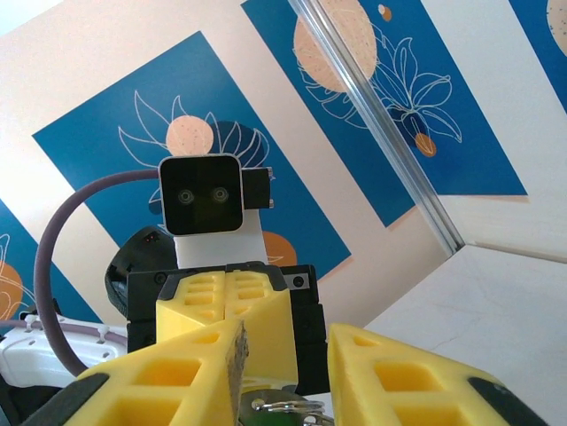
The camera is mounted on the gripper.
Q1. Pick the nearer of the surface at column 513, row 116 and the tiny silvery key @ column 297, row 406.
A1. The tiny silvery key @ column 297, row 406.

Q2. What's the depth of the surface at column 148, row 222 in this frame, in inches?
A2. 29.7 in.

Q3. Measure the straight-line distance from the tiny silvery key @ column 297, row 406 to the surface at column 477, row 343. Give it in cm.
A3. 56.5 cm.

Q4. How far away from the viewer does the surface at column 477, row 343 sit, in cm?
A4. 55.6 cm.

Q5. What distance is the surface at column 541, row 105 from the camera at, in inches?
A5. 18.7 in.

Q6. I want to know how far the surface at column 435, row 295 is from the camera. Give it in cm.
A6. 72.8 cm.

